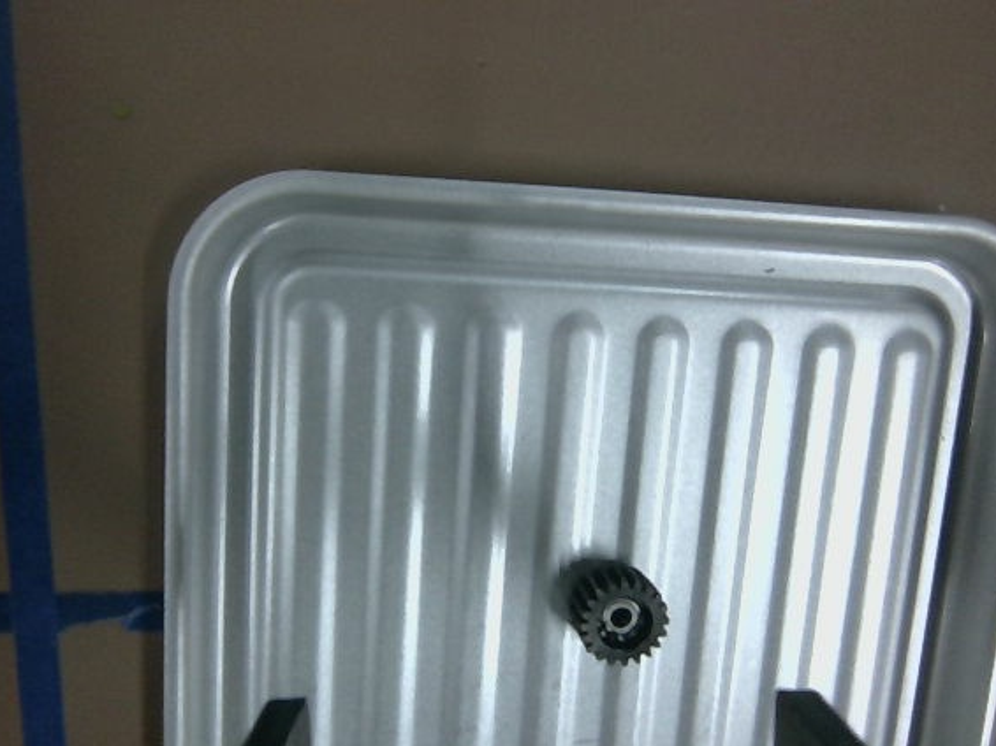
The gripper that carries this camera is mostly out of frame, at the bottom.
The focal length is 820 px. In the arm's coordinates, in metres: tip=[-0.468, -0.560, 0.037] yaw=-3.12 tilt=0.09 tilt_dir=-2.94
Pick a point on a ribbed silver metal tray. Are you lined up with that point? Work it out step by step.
Ribbed silver metal tray: pixel (447, 387)
Where the gripper would land: (510, 639)
Offset right in the picture ≈ -0.014 m
Offset up in the picture ≈ 0.063 m
Picture right, in the arm's axes = (cos(yaw), sin(yaw)) = (cos(-3.12), sin(-3.12)) = (-1.000, -0.022)
Picture up, in the arm's axes = (-sin(yaw), cos(yaw)) = (0.022, -1.000)
Move = offset right · picture right + offset up · picture up = -0.014 · (-1.000, -0.022) + 0.063 · (0.022, -1.000) = (0.015, -0.063) m
Goal = tip + move = (-0.468, -0.560) + (0.015, -0.063) = (-0.453, -0.623) m
Length of the move = √(0.015² + (-0.063)²) = 0.065 m
Lined up (within 0.02 m)? 0.065 ≥ 0.02, so no
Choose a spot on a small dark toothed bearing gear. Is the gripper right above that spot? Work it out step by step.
Small dark toothed bearing gear: pixel (620, 614)
Where the gripper would land: (510, 639)
Offset right in the picture ≈ 0.026 m
Offset up in the picture ≈ 0.007 m
Picture right, in the arm's axes = (cos(yaw), sin(yaw)) = (cos(-3.12), sin(-3.12)) = (-1.000, -0.022)
Picture up, in the arm's axes = (-sin(yaw), cos(yaw)) = (0.022, -1.000)
Move = offset right · picture right + offset up · picture up = 0.026 · (-1.000, -0.022) + 0.007 · (0.022, -1.000) = (-0.026, -0.008) m
Goal = tip + move = (-0.468, -0.560) + (-0.026, -0.008) = (-0.494, -0.568) m
Length of the move = √((-0.026)² + (-0.008)²) = 0.027 m
Lined up (within 0.02 m)? 0.027 ≥ 0.02, so no
